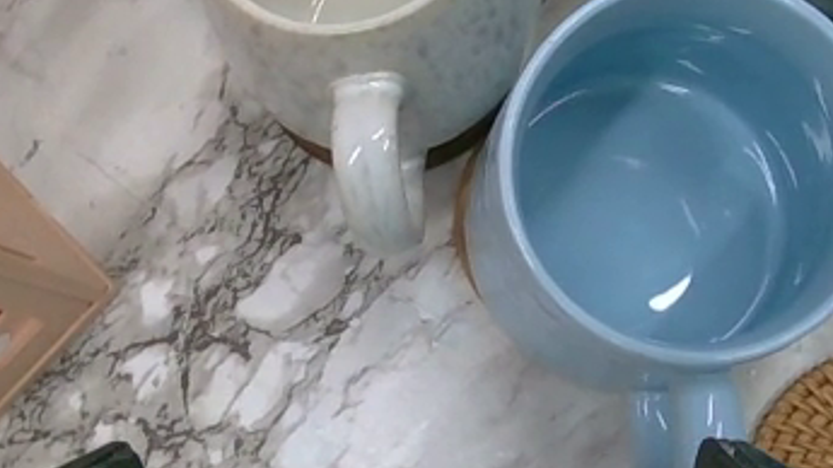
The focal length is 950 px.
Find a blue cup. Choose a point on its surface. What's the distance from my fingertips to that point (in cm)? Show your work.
Where the fingertips would meet: at (419, 463), depth ≈ 14.9 cm
Blue cup: at (679, 211), depth ≈ 29.4 cm
Ahead = object depth − fingertip depth = 29.4 − 14.9 = 14.5 cm
Right of the fingertips ≈ 7.4 cm
Down from the fingertips ≈ -6.0 cm
Total distance = √(ahead² + right² + down²) = √(14.5² + 7.4² + (-6.0)²) = 17.3 cm
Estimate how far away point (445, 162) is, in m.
0.314
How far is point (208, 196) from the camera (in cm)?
32.2
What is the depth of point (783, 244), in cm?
28.4
